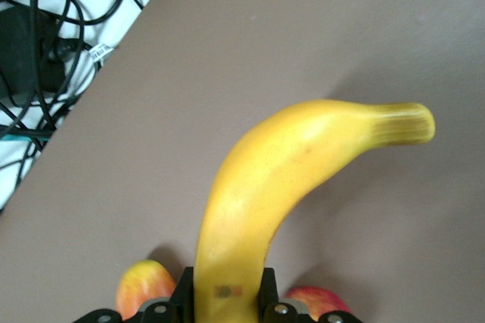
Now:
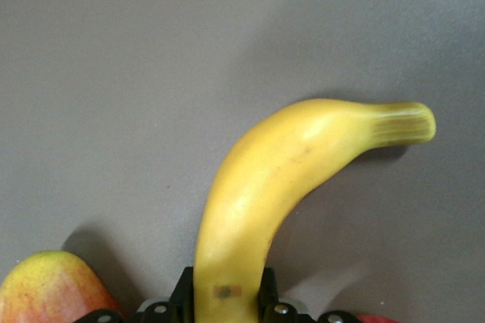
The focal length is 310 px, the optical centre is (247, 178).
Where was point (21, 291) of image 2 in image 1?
[136, 283]
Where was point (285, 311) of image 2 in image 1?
on the gripper
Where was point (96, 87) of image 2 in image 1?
[176, 163]
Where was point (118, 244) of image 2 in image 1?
[184, 257]
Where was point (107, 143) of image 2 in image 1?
[180, 196]
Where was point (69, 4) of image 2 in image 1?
[163, 114]
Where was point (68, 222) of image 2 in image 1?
[152, 242]
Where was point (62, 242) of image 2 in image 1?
[147, 254]
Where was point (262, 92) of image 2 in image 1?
hidden
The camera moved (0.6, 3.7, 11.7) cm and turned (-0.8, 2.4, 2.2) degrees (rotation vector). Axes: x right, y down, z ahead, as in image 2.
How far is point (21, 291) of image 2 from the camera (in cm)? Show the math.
Same point in image 1: (136, 283)
Lens distortion: small
With the camera's turn undone = (136, 283) rotated by (0.8, -2.4, -2.2) degrees = (126, 284)
Parallax in x = 126 - 21 = 105 px
Pixels from centre = 126 - 247 = -121 px
Depth = (focal length * move right - pixels from centre * move ahead) / parallax = (310 * 0.6 - (-121) * 11.7) / 105 = (186 - (-1415.7)) / 105 = 1601.7 / 105 = 15.3 cm
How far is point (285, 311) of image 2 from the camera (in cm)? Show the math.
Same point in image 1: it moves with the camera, so can't triangulate
Estimated depth: about 11.7 cm
